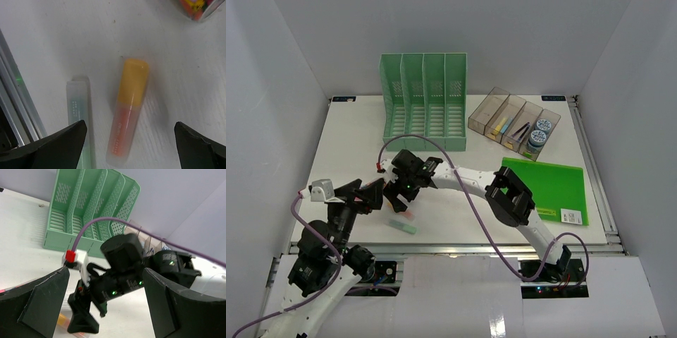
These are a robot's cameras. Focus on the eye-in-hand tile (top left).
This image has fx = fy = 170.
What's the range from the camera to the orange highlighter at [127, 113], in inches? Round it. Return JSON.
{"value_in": 6}
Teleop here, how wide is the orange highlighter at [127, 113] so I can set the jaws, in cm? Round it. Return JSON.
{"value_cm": 2}
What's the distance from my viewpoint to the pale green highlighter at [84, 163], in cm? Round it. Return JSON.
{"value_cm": 20}
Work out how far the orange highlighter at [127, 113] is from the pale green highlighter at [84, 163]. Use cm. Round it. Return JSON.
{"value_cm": 9}
